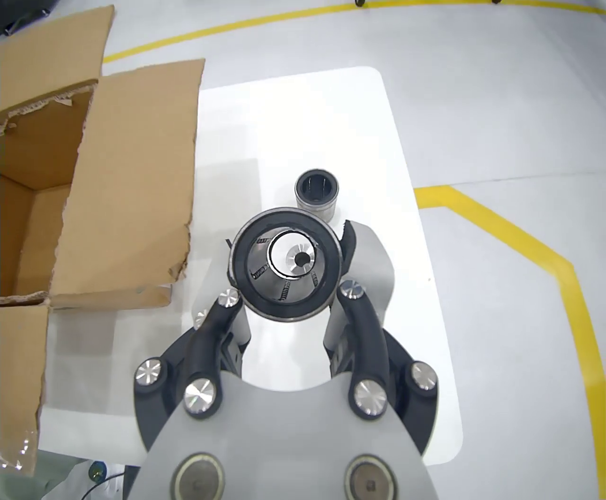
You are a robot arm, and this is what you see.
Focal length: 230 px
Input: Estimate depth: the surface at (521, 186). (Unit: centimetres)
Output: 89.2 centimetres.
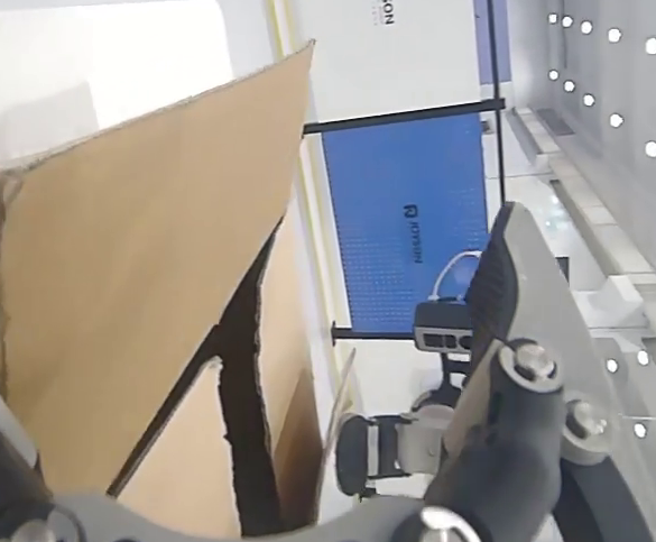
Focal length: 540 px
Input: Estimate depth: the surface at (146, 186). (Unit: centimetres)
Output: 15.6 centimetres.
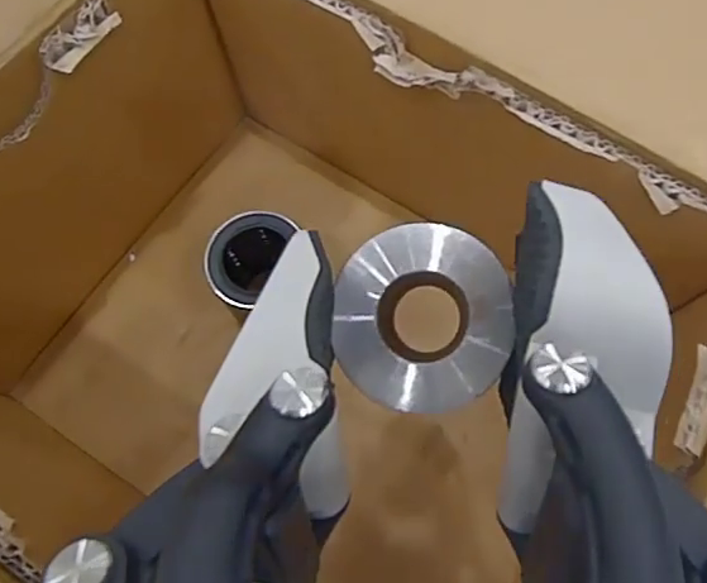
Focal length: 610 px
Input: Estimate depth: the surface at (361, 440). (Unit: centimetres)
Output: 34.3 centimetres.
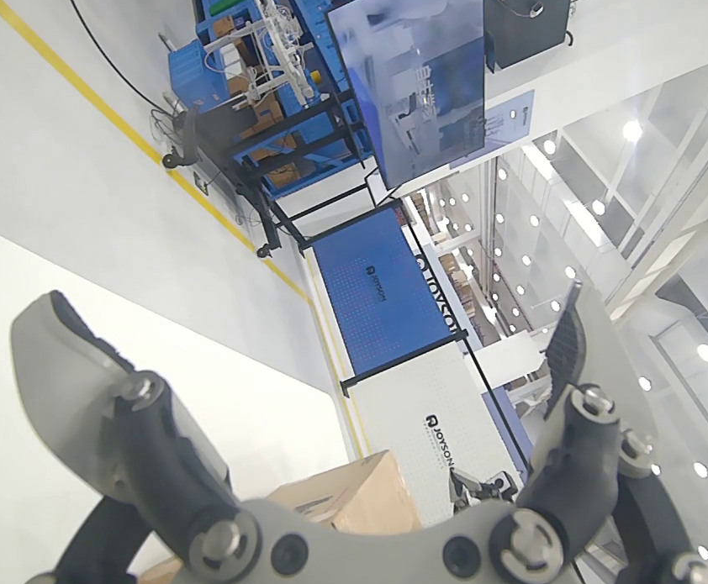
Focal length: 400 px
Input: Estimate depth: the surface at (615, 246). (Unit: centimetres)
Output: 542.9 centimetres.
